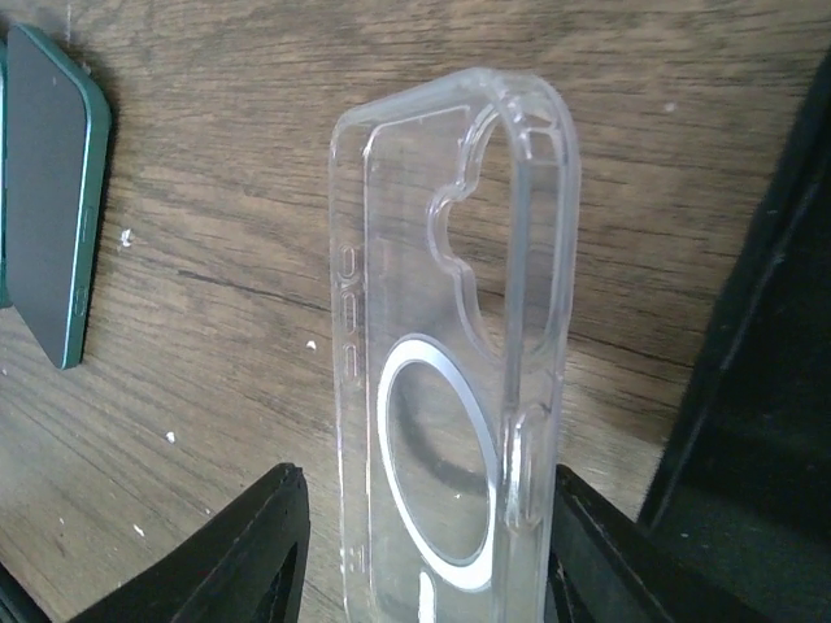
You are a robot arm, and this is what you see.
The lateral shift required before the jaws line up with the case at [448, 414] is 0.7 centimetres to the right.
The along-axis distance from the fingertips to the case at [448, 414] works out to 3.1 centimetres.
